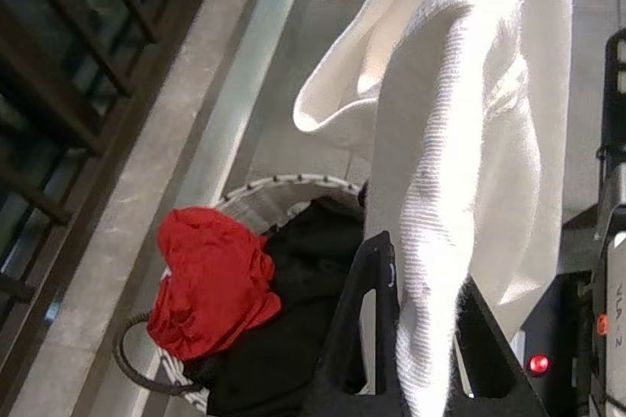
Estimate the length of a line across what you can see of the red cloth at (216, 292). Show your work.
Physical size: about 18.0 cm
Endpoints: (209, 353), (225, 216)
Size in the image = sqrt((225 - 209)^2 + (353 - 216)^2) = 138 px
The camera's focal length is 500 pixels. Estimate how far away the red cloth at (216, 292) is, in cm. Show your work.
Depth = focal length * physical size / size in the image = 500 * 18.0 / 138 = 65.2 cm
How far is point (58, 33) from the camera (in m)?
0.720
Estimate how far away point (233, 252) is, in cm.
62.7
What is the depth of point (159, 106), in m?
0.852
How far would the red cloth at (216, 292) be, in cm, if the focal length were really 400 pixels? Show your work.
Depth = focal length * physical size / size in the image = 400 * 18.0 / 138 = 52.2 cm
